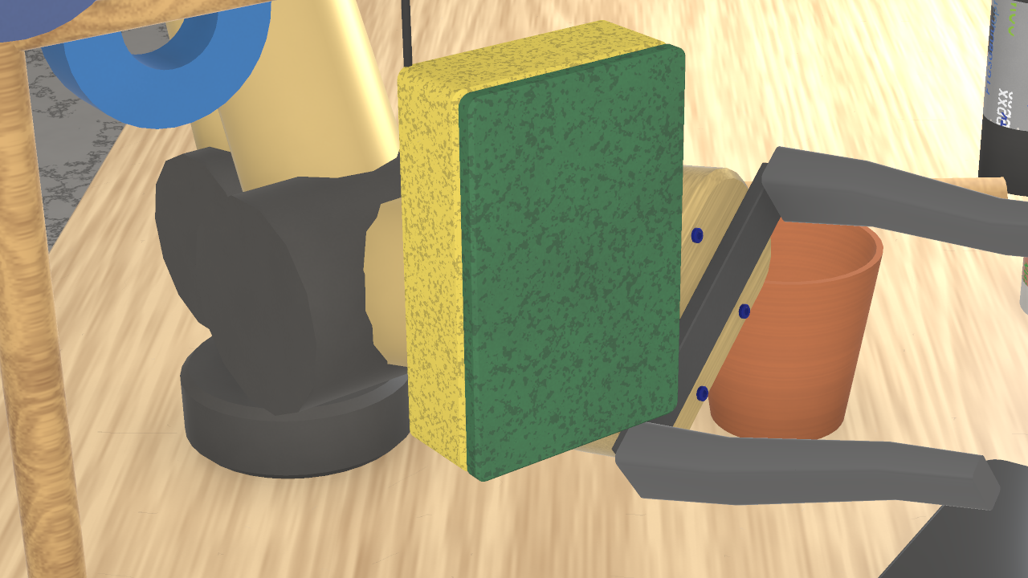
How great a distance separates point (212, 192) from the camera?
0.889m

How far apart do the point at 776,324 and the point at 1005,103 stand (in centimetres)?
35.4

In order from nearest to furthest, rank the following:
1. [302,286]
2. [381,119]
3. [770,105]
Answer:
[302,286] < [381,119] < [770,105]

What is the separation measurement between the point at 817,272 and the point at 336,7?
306mm

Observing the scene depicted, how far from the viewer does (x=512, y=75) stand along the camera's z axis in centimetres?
52.1

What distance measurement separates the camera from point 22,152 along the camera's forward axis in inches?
21.03

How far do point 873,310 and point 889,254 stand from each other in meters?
0.074

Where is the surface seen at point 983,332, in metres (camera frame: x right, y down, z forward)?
(0.236, 0.022, 1.056)

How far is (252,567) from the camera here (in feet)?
2.845

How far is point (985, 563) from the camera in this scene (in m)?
0.844

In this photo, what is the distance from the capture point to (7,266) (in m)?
0.544

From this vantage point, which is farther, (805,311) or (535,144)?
(805,311)

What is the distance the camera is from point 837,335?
92.8cm

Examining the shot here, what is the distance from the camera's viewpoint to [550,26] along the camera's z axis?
1.534m

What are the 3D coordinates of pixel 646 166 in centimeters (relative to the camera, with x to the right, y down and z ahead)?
(3.5, -3.2, 54.7)

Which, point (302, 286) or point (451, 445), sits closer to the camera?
point (451, 445)

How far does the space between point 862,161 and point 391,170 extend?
177mm
